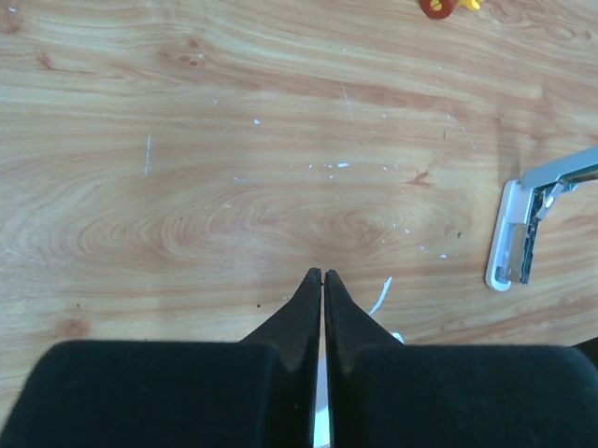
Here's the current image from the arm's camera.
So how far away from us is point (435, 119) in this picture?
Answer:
~332 millimetres
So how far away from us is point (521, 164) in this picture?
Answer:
~382 millimetres
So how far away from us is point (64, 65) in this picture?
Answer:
~220 millimetres
